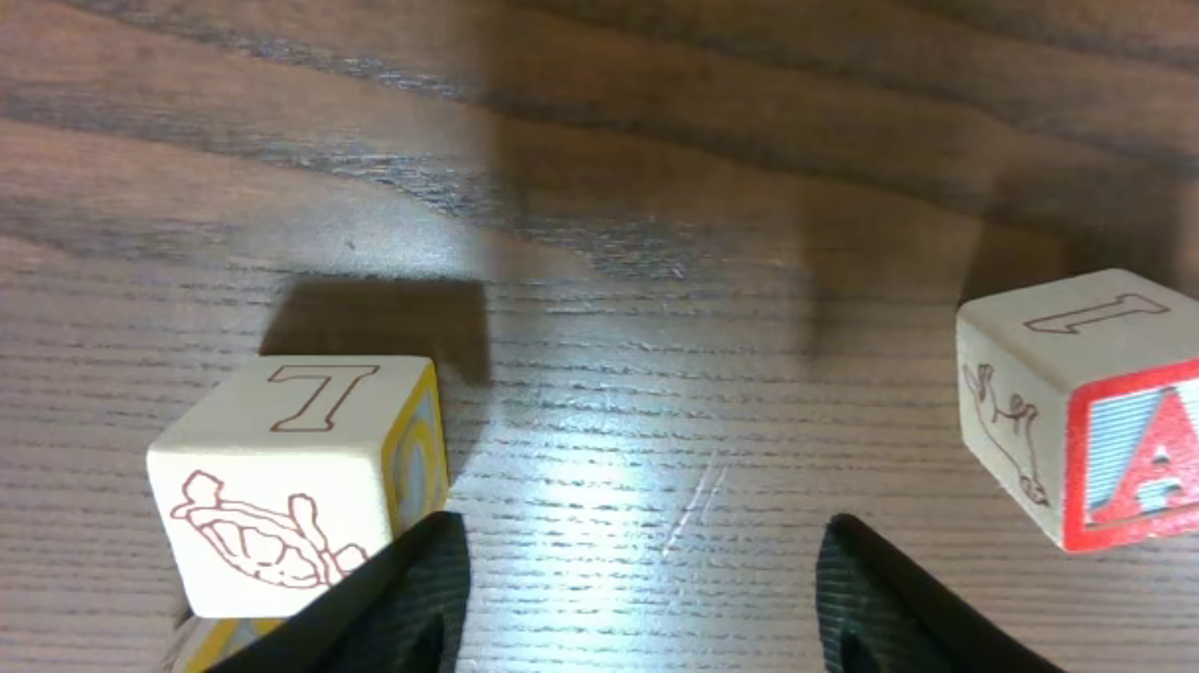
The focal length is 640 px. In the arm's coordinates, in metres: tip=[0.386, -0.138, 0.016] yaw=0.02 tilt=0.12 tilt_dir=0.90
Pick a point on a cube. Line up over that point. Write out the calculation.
Cube: at (1109, 368)
Spot straight below the gripper: (622, 451)
Offset right in the picture ≈ 0.064 m
Offset up in the picture ≈ 0.030 m
Picture right, in the arm's axes = (cos(yaw), sin(yaw)) = (cos(0.02), sin(0.02)) = (1.000, 0.020)
Picture up, in the arm's axes = (-sin(yaw), cos(yaw)) = (-0.020, 1.000)
Move = offset right × picture right + offset up × picture up = 0.064 × (1.000, 0.020) + 0.030 × (-0.020, 1.000) = (0.063, 0.031) m
New position = tip + move = (0.386, -0.138) + (0.063, 0.031) = (0.449, -0.107) m
Distance to move = √(0.063² + 0.031²) = 0.070 m
Lined up before the move (within 0.02 m)? 0.070 ≥ 0.02, so no
